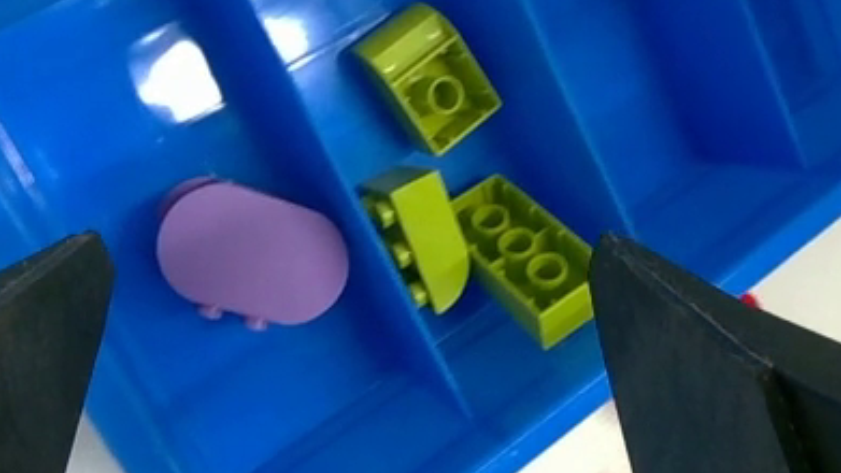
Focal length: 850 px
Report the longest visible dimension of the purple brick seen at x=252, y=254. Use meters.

Roughly 0.06 m.

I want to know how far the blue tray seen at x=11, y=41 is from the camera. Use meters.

It's 0.27 m away.

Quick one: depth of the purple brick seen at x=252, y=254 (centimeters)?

The camera is 27 cm from the purple brick seen at x=252, y=254.

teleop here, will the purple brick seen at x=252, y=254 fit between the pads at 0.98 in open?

No

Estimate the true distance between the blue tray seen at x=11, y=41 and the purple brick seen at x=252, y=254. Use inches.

4 in

